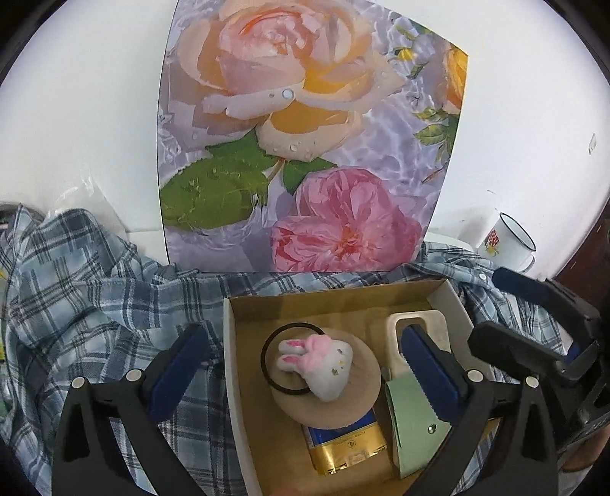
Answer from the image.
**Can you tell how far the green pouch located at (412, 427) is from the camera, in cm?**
Looks like 13.5 cm.

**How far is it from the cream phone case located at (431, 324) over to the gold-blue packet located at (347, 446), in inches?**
Around 5.1 in.

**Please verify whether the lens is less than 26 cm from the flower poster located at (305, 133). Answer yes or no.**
yes

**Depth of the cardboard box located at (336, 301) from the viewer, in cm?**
The cardboard box located at (336, 301) sits about 20.8 cm away.

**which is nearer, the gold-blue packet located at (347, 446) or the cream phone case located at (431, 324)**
The gold-blue packet is the nearer one.

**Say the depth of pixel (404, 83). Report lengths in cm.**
15.9 cm or so.

